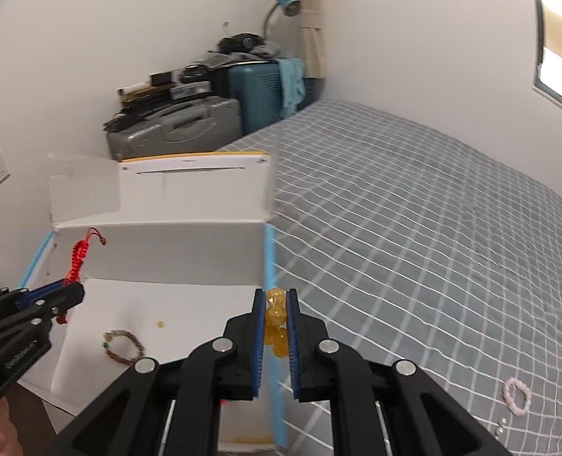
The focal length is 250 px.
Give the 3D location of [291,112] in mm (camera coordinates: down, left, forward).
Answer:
(-493, -47, 983)

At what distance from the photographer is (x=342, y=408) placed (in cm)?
4.6

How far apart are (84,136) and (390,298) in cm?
99.0

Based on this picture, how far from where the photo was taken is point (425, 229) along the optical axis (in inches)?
19.10

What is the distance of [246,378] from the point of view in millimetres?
61

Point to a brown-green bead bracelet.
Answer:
(124,347)

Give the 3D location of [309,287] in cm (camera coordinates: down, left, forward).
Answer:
(8.8, -4.3, 36.0)

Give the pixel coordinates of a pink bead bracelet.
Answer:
[516, 396]

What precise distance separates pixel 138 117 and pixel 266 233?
0.664 meters

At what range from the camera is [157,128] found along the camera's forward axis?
2.015 ft

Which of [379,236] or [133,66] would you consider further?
[133,66]

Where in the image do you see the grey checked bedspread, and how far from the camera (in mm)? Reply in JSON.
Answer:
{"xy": [413, 236], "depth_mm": 466}

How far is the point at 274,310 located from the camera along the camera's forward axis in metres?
0.108

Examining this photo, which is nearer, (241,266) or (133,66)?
(241,266)

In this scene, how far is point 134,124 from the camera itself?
621 millimetres

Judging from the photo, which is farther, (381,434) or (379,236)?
(379,236)

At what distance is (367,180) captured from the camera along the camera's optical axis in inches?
24.75

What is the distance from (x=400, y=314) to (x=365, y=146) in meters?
0.640

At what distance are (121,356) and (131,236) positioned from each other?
0.164 metres

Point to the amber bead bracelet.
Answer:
(276, 323)

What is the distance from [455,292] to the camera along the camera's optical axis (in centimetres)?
35.0
